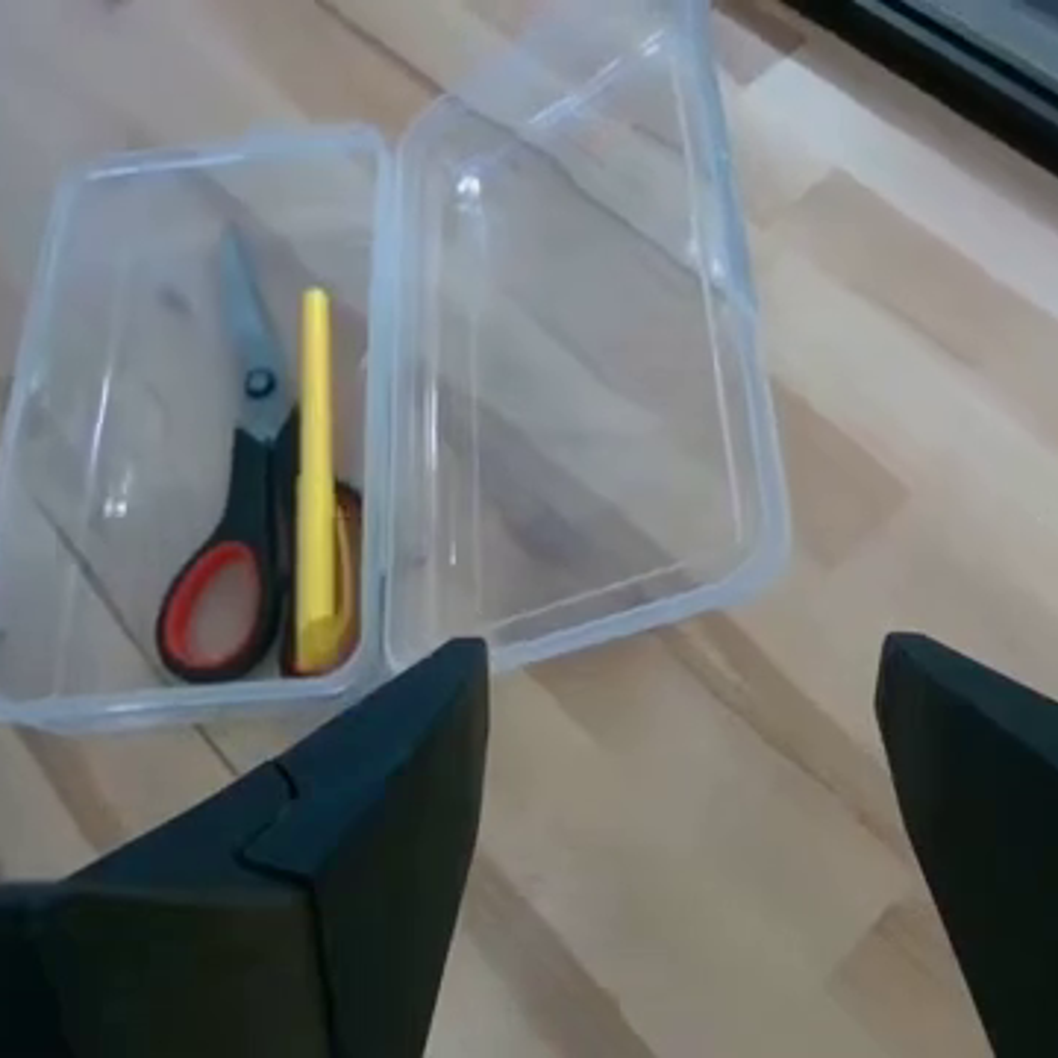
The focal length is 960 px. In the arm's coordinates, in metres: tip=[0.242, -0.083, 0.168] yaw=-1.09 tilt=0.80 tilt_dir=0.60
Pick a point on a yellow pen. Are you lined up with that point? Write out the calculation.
Yellow pen: at (312, 471)
Where the gripper would land if it went straight down: (728, 860)
Error right in the image ≈ -0.129 m
Error up in the image ≈ 0.119 m
Image right, in the arm's axes = (cos(yaw), sin(yaw)) = (cos(-1.09), sin(-1.09)) = (0.462, -0.887)
Image up, in the arm's axes = (-sin(yaw), cos(yaw)) = (0.887, 0.462)
Move = error right * image right + error up * image up = -0.129 * (0.462, -0.887) + 0.119 * (0.887, 0.462) = (0.046, 0.169) m
Target = tip + move = (0.242, -0.083) + (0.046, 0.169) = (0.288, 0.086) m
Distance to move = sqrt(0.046^2 + 0.169^2) = 0.175 m
Lined up (within 0.02 m)? 0.175 >= 0.02, so no
